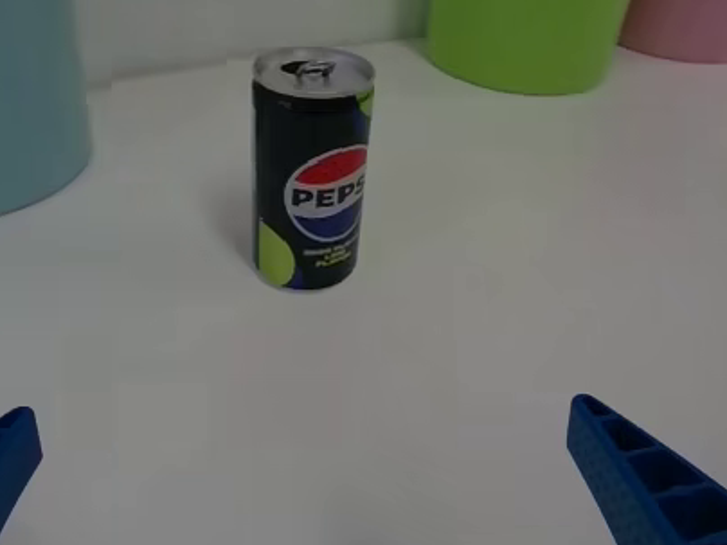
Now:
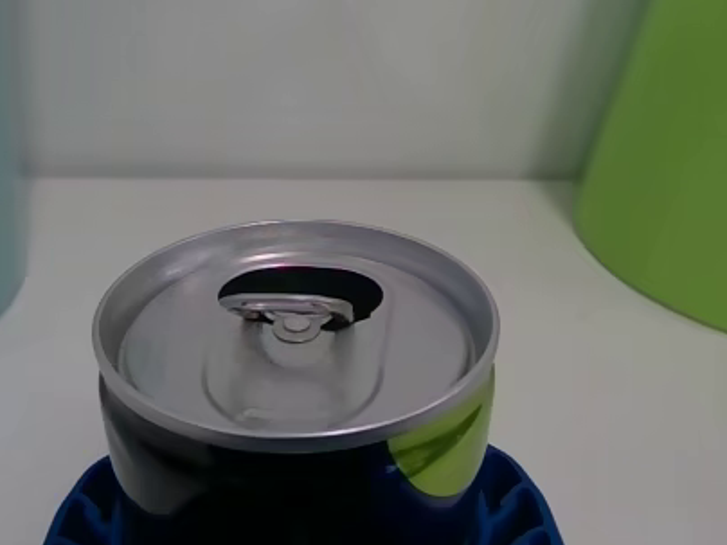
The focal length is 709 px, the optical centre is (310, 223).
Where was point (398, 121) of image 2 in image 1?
[297, 8]
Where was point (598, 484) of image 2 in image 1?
[467, 168]
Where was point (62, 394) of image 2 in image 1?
[148, 186]
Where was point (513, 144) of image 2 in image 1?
[376, 13]
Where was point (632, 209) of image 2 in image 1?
[460, 32]
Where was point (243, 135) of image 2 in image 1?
[194, 36]
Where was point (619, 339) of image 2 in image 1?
[467, 108]
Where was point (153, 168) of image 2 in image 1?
[135, 71]
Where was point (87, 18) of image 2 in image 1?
out of view
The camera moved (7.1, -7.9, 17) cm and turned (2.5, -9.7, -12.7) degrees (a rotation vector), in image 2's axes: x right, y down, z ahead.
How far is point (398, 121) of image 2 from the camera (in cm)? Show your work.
In image 1: (297, 8)
Lens distortion: small
Without the rotation = (297, 8) rotated by (-2.5, 9.7, 12.7) degrees = (461, 54)
Parallax in y = 54 - 121 = -67 px
Pixels from centre = 54 - 223 = -169 px
Depth = (focal length * move down - pixels from centre * move ahead) / parallax = (709 * (-7.9) - (-169) * 17) / (-67) = (-5601.1 - (-2873)) / (-67) = -2728.1 / (-67) = 40.7 cm
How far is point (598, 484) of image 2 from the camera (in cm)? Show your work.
In image 1: (467, 168)
Lens distortion: small
Without the rotation = (467, 168) rotated by (-2.5, 9.7, 12.7) degrees = (603, 248)
Parallax in y = 248 - 484 = -236 px
Pixels from centre = 248 - 223 = 25 px
Depth = (focal length * move down - pixels from centre * move ahead) / parallax = (709 * (-7.9) - 25 * 17) / (-236) = (-5601.1 - 425) / (-236) = -6026.1 / (-236) = 25.5 cm
